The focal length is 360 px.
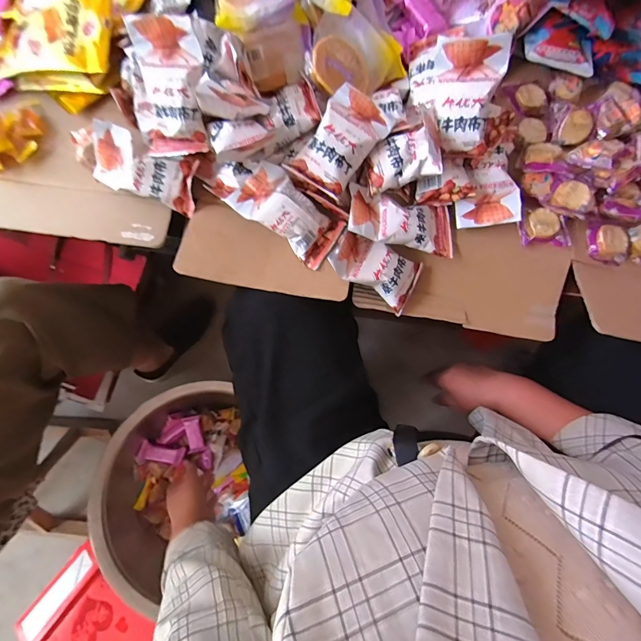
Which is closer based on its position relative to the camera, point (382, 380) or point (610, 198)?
point (610, 198)

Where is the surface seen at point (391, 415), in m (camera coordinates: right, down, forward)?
(0.179, 0.241, 0.906)

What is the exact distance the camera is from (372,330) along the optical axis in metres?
0.908

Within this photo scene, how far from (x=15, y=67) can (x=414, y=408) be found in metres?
0.945

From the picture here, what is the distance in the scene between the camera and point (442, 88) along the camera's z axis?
41.3cm

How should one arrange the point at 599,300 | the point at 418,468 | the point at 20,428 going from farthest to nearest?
the point at 20,428 → the point at 599,300 → the point at 418,468

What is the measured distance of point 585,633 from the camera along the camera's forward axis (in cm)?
18.5

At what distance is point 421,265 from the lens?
0.468 meters

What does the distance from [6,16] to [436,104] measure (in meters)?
0.585

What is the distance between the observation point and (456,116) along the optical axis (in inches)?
16.08

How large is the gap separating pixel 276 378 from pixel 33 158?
1.505 feet

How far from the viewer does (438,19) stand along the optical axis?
46.9cm

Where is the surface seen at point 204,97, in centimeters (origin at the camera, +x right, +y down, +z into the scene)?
(-12.7, -24.4, 38.7)

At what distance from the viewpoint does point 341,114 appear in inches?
16.24

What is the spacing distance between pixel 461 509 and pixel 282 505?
0.815ft

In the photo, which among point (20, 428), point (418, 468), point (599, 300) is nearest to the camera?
point (418, 468)

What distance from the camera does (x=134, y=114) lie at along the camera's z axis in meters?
0.456

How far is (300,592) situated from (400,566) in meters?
0.060

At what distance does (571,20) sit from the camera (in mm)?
464

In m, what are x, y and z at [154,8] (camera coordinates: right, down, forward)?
(-0.213, -0.401, 0.453)

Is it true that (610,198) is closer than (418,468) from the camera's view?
No

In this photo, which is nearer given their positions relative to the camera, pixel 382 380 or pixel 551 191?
pixel 551 191

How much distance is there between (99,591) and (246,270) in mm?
755
